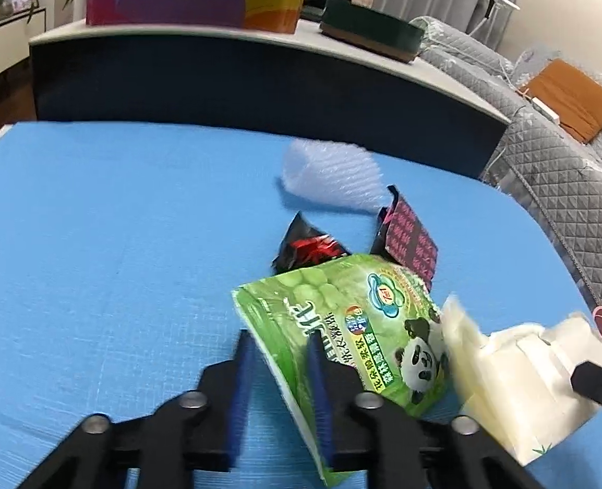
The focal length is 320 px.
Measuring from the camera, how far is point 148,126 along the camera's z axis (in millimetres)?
279

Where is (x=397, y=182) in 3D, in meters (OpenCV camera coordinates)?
(0.099, -0.064, 0.315)

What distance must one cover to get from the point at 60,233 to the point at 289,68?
249mm

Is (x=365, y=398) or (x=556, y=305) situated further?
(x=556, y=305)

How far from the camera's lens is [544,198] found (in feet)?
2.40

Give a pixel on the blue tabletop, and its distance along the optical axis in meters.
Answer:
(62, 252), 0.158 meters

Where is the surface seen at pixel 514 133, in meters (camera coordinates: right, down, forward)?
(0.710, -0.373, 0.849)

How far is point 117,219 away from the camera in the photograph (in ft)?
0.62

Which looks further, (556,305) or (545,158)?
(545,158)

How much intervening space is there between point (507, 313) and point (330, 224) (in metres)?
0.17

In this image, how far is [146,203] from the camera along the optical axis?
0.21 metres

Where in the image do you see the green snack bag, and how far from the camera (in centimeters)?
(353, 325), 13.0 centimeters

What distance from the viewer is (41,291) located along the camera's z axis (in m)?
0.14

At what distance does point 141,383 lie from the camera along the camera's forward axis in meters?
0.12

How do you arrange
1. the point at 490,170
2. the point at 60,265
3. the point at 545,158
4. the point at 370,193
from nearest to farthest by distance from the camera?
1. the point at 60,265
2. the point at 370,193
3. the point at 545,158
4. the point at 490,170

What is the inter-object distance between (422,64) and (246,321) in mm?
525

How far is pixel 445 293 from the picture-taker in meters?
0.22

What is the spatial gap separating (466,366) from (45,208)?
0.27 m

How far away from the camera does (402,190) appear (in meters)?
0.31
